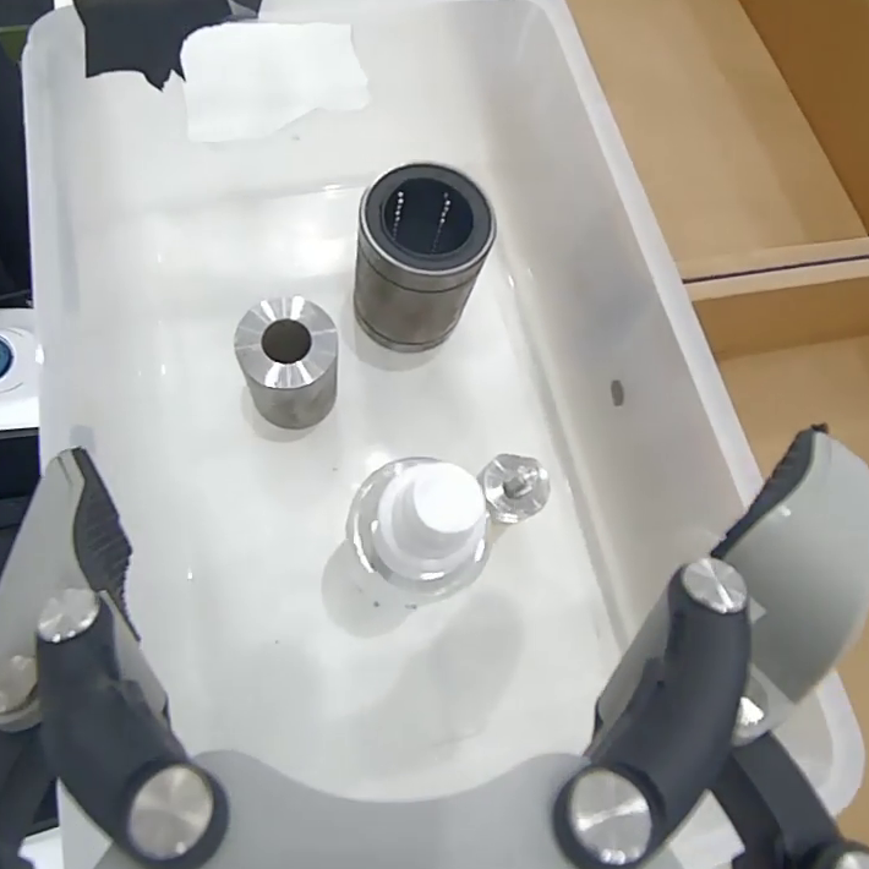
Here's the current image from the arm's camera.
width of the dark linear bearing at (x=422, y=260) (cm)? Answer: 4.7 cm.
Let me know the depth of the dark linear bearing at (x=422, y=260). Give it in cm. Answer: 21.1 cm.
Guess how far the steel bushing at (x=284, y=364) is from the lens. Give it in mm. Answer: 231 mm.
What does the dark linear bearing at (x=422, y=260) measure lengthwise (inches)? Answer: 3.1 in.
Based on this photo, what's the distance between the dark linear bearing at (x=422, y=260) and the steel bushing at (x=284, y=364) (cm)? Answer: 6.8 cm.
